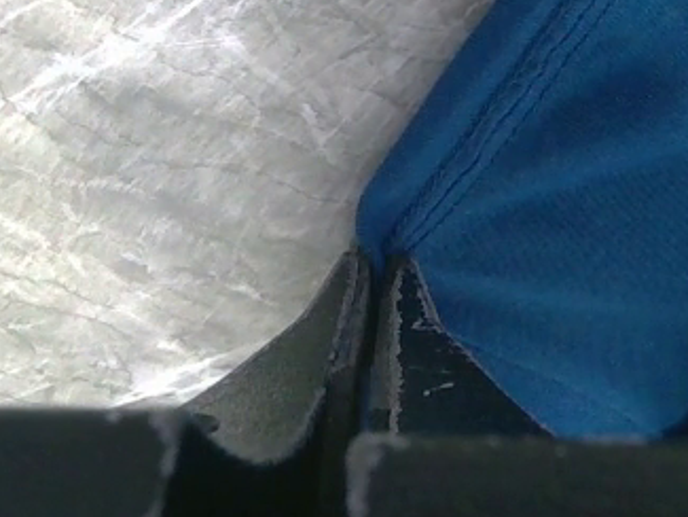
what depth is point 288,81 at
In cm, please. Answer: roughly 13.0 centimetres
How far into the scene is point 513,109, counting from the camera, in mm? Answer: roughly 129 millimetres
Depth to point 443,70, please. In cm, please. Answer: roughly 12.8 centimetres
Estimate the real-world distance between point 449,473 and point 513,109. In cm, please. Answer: roughly 10.4 centimetres
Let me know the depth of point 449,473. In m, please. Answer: roughly 0.033 metres
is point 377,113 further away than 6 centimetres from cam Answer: yes
